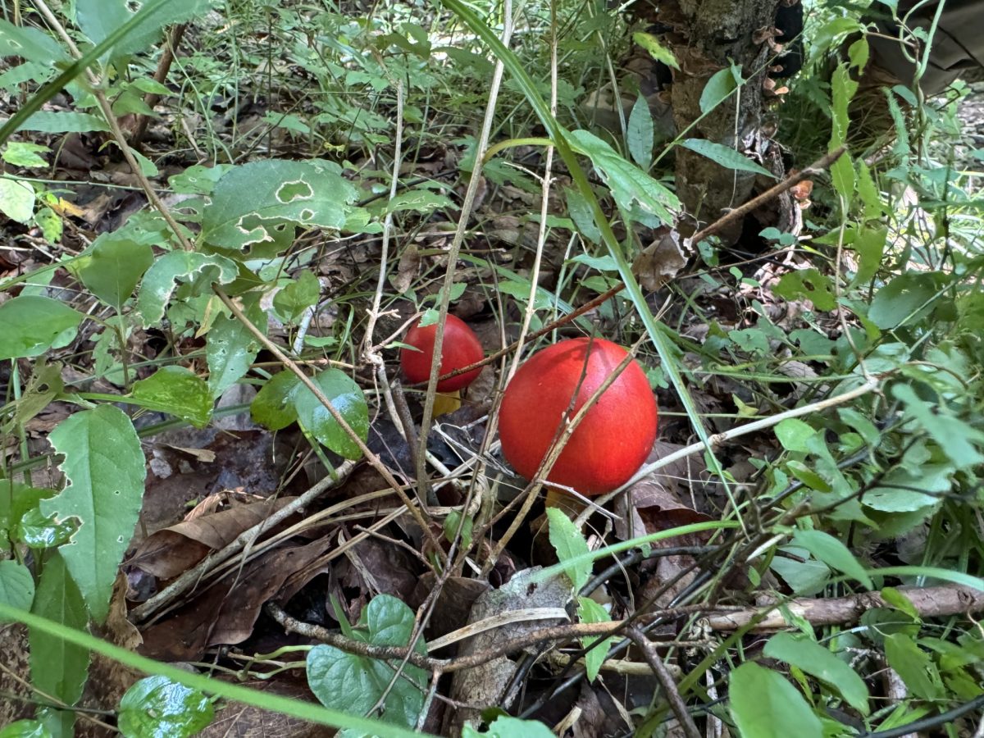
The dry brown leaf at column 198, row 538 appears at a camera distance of 338 mm.
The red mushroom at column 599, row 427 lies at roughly 319 mm from the camera.
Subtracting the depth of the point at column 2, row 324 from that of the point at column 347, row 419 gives 52 mm.
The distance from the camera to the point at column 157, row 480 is 386 mm.
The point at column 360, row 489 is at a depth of 375 mm.
